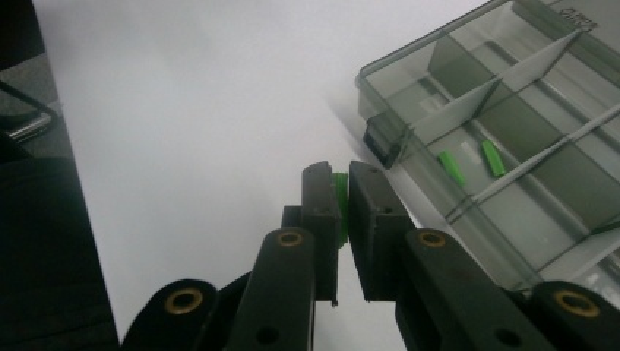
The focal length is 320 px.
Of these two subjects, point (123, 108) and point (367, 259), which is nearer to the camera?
point (367, 259)

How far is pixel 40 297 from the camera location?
19.3 cm

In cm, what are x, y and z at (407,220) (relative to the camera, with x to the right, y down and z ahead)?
(2.3, 1.0, 7.4)

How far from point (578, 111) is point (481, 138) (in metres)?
0.07

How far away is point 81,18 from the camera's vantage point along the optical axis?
0.981 ft

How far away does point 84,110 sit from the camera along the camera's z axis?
25.3 centimetres

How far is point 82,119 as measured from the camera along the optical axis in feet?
0.82

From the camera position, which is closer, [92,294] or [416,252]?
[416,252]

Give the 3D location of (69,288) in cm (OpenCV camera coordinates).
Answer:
(-14.9, 7.1, 19.6)

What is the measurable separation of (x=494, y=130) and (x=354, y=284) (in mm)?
133

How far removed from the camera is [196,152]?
0.23 meters

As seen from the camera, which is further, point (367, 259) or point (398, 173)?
point (398, 173)

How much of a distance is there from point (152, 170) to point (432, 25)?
24.4 cm

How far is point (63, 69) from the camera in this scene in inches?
10.75

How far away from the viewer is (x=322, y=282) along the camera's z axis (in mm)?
77

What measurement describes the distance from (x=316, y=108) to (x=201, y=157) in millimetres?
90

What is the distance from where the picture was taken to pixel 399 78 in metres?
0.22

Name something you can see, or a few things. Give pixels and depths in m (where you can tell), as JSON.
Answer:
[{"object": "green peg", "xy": [339, 204]}, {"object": "box", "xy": [511, 146], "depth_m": 0.199}]
